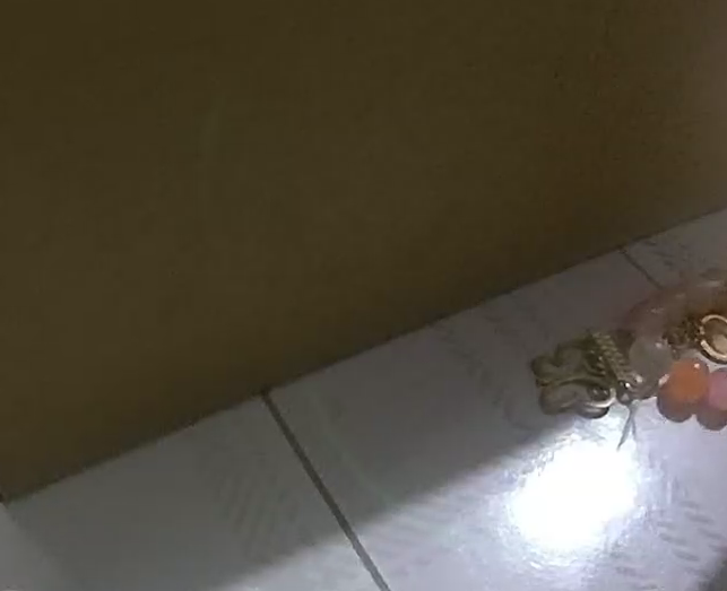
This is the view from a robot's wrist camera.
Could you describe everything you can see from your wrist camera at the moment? A plain, dark brown upright surface fills the upper part of the view and meets a pale, tile-like surface below. At the right edge lies some beaded jewellery with a metal charm, partly cut off by the frame. A bright glare shines off the pale surface near it, while the rest of the scene is dim.
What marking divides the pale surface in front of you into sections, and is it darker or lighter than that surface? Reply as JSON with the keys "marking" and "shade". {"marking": "straight lines", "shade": "darker"}
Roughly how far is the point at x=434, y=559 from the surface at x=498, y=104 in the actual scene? 0.079 m
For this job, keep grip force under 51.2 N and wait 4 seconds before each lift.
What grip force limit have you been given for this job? Under 51.2 N
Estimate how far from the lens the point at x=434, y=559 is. 0.116 m
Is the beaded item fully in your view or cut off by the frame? Cut off by the frame
